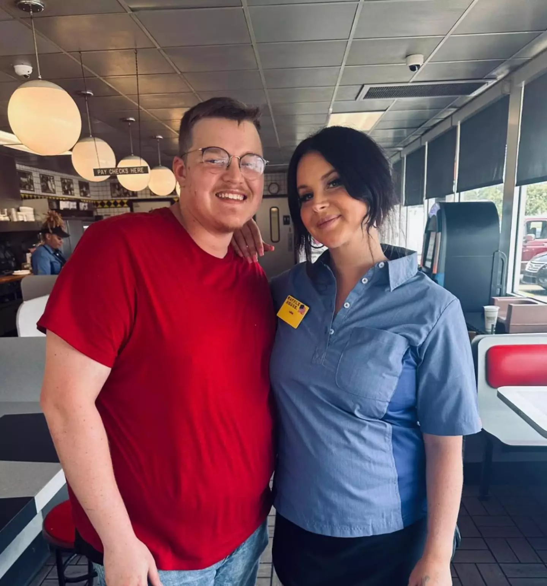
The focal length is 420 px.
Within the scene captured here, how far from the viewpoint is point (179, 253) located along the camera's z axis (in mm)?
1008

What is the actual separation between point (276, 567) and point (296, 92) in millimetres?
4408

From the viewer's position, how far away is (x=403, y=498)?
40.9 inches

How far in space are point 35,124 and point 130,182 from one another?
2.29 metres

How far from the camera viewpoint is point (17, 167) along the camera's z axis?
816cm

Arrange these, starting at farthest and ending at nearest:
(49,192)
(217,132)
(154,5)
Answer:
1. (49,192)
2. (154,5)
3. (217,132)

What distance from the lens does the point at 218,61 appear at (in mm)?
3518

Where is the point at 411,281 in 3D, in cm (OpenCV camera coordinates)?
(35, -3, 105)

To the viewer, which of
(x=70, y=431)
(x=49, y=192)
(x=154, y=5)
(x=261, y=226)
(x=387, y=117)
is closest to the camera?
(x=70, y=431)

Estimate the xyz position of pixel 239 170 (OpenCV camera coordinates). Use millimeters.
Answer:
(-87, -315, 1070)

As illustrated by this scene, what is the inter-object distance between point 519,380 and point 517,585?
967mm

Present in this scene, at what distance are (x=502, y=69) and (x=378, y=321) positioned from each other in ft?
13.5

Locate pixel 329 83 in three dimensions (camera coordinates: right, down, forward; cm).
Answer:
(57, -213, 423)

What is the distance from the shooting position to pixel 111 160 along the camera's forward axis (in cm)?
411

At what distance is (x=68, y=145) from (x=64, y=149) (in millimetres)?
49

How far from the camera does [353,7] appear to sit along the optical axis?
2697 mm

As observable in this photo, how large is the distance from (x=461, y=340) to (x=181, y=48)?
3247mm

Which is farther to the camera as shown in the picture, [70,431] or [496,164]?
[496,164]

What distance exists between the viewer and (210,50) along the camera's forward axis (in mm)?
3283

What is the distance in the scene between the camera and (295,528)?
1.11 metres

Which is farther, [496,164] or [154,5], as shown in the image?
[496,164]

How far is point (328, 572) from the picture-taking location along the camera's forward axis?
1063mm

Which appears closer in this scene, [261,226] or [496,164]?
[496,164]
